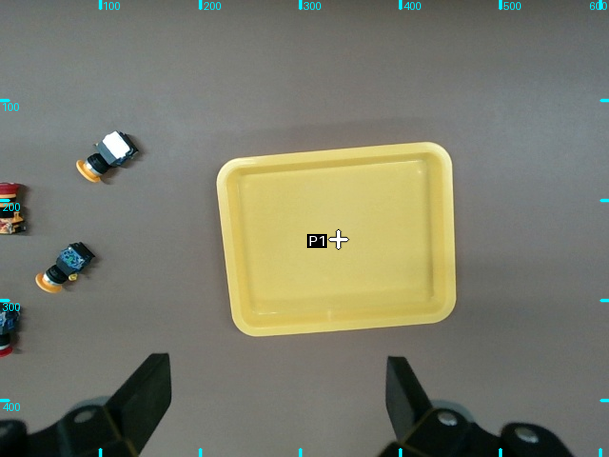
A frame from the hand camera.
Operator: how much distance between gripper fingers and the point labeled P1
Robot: approximately 400 millimeters
